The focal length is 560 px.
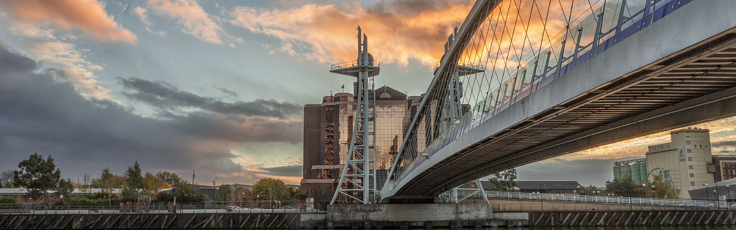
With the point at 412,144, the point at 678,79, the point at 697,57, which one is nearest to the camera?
the point at 697,57

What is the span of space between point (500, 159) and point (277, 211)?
26.3 m

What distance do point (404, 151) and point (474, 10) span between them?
24056 millimetres

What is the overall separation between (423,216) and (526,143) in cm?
2615

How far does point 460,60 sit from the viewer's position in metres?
30.5

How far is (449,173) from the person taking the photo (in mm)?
33061

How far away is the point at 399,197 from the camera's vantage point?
46089mm

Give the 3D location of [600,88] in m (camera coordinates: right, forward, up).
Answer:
(4.47, 10.89, 0.51)

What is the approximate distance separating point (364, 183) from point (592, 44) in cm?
3720

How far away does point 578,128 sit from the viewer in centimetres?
1693

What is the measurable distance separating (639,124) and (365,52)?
34.3 metres

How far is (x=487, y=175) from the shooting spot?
3259 centimetres

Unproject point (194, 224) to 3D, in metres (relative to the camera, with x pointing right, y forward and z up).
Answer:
(-13.86, 44.74, -8.76)

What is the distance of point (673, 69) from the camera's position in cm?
927

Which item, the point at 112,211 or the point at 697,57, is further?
the point at 112,211

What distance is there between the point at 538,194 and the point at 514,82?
45.9 metres

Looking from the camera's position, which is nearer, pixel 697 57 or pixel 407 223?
pixel 697 57

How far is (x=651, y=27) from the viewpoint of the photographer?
28.6ft

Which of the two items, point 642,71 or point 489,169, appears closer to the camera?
point 642,71

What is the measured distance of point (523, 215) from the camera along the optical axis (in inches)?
1895

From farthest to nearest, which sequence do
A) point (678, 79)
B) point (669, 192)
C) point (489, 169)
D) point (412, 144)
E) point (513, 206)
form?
point (669, 192) → point (513, 206) → point (412, 144) → point (489, 169) → point (678, 79)

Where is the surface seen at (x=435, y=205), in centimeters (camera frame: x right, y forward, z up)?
(552, 4641, -747)

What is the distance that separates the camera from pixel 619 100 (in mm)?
12309
